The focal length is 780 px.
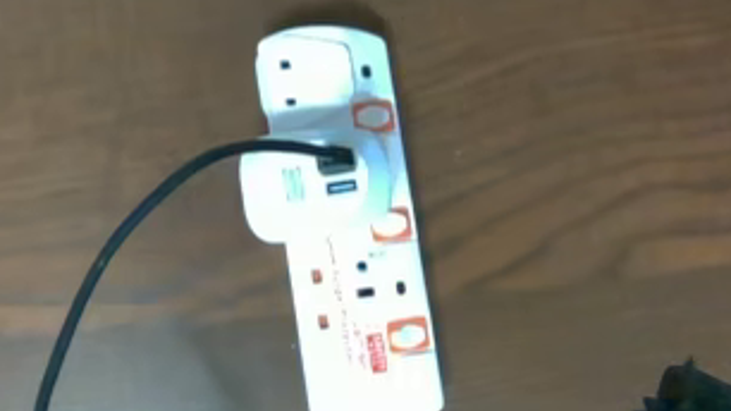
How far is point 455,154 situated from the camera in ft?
1.38

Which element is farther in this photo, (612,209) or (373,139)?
(612,209)

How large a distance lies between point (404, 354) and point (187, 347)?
11.3 centimetres

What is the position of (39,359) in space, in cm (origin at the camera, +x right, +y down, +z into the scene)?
(-17.6, 8.4, 39.8)

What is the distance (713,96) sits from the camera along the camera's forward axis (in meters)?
0.43

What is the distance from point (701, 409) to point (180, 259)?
1.126ft

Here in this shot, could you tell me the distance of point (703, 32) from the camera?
434mm

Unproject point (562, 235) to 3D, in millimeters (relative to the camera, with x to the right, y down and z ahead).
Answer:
(98, 15, 422)

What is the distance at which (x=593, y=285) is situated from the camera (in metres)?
0.42

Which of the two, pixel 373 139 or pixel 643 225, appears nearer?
pixel 373 139

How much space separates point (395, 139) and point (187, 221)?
4.63 inches

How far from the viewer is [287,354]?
0.41 m

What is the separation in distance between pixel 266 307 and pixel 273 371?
34mm

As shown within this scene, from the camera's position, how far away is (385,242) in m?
0.39

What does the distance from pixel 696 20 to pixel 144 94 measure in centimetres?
29.3

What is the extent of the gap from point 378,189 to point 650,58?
6.66 inches

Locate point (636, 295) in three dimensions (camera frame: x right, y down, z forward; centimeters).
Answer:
(13.4, 4.5, 42.3)

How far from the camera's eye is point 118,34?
41.2 centimetres

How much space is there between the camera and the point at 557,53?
1.403ft

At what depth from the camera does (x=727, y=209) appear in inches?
16.89
